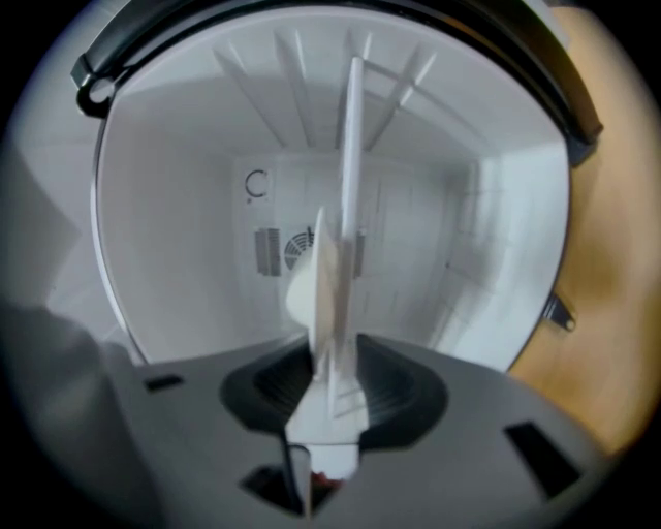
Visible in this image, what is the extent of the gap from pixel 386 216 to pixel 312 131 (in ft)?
0.543

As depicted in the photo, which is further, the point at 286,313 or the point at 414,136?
the point at 286,313

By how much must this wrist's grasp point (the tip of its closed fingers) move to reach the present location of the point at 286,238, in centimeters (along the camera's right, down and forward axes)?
(-7.1, -9.2, 14.7)

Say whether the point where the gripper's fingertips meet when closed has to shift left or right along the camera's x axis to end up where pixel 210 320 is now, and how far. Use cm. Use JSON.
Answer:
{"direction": "left", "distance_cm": 17.1}

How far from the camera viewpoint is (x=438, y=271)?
0.846ft

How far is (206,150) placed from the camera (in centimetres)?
14.1

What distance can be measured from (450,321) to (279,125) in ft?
1.188

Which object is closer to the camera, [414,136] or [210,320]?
[414,136]

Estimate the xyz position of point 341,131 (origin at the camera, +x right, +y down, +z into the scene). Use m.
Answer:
(0.009, -0.147, 0.146)

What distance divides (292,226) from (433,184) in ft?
0.829

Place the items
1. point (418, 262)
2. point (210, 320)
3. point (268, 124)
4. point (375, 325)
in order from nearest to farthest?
point (268, 124) < point (210, 320) < point (418, 262) < point (375, 325)

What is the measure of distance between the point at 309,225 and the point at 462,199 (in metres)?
0.252

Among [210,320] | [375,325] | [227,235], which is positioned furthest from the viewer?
[375,325]

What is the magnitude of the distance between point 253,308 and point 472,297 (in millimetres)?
382

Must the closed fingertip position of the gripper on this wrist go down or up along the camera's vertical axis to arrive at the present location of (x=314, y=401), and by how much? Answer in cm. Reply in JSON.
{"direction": "down", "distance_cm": 14.4}

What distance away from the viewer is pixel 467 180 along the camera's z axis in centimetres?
17.6

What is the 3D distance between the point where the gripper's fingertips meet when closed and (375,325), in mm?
235

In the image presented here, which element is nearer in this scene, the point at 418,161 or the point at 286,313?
the point at 418,161

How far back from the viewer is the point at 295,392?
0.256 ft

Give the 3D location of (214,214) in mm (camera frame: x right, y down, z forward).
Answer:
(-175, -69, 192)

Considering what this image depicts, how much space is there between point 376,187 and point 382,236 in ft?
0.263

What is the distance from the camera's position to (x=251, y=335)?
0.933 feet

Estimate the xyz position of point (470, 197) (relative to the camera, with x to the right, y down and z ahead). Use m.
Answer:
(0.205, -0.095, 0.178)

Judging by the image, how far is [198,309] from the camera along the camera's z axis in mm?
163

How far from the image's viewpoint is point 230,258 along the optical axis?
0.244 m

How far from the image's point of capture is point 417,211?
241 millimetres

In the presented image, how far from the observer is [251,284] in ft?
0.904
